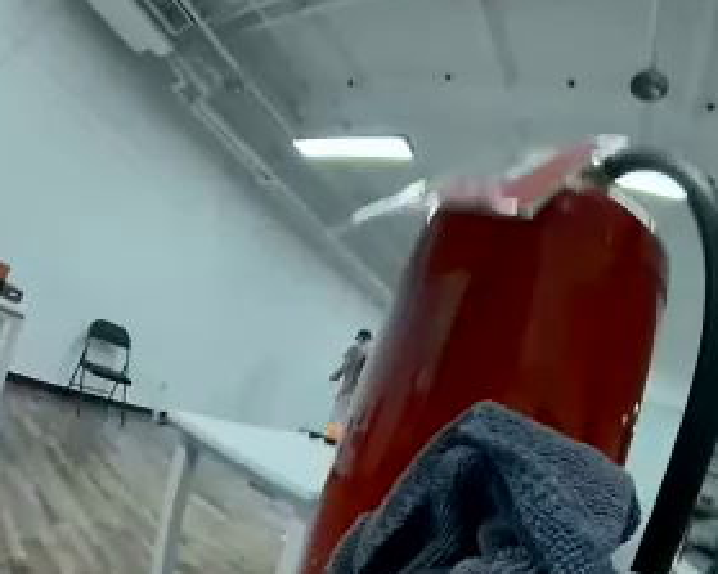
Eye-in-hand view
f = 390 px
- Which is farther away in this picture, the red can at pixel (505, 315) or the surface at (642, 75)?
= surface at (642, 75)
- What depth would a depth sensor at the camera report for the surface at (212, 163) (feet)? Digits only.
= 15
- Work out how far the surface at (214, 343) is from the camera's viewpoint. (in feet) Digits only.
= 16
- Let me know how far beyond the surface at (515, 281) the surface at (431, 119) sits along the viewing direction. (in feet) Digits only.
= 12
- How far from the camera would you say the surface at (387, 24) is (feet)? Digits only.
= 10
